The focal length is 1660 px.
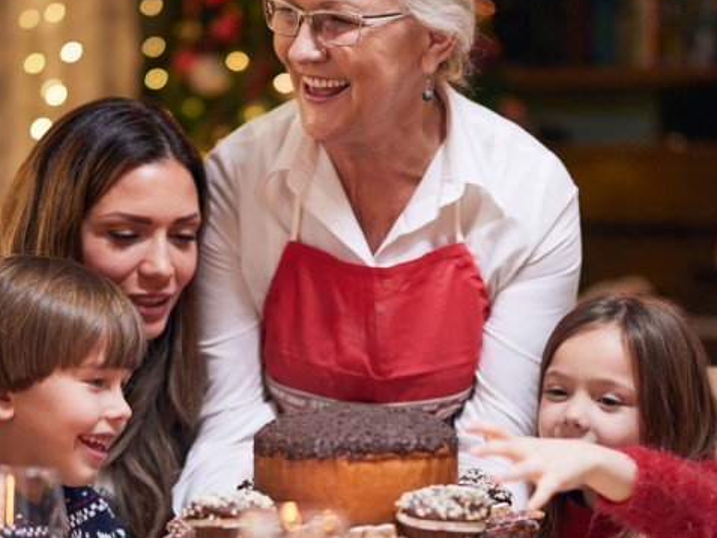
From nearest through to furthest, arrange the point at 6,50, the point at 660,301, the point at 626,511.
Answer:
the point at 626,511, the point at 660,301, the point at 6,50

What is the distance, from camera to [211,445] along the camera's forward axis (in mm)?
2776

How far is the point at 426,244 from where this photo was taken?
114 inches

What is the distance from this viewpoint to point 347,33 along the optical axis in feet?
8.95

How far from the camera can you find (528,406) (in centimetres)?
283

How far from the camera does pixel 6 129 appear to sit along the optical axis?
4.89 meters

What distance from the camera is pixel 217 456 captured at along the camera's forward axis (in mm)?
2728

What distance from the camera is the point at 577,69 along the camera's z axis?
22.1 feet

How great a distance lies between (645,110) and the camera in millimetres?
6905

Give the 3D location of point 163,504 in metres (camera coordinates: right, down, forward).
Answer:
(-0.32, 0.38, 2.70)

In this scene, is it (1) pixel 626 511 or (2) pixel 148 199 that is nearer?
(1) pixel 626 511

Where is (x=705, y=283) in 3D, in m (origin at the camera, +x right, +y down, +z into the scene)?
(1.32, 0.05, 6.34)

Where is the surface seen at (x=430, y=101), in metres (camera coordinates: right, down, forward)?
(0.13, -0.30, 2.97)

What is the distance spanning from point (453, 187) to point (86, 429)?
2.77 ft

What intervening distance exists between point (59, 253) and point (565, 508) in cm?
91

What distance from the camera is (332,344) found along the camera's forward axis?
2.88 metres

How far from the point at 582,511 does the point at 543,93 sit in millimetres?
4588

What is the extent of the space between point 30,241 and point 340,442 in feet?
2.30

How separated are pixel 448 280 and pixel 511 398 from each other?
233 mm

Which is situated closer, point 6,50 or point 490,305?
point 490,305

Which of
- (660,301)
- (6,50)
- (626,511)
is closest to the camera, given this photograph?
(626,511)

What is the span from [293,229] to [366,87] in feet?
0.99

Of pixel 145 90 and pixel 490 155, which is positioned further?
pixel 145 90
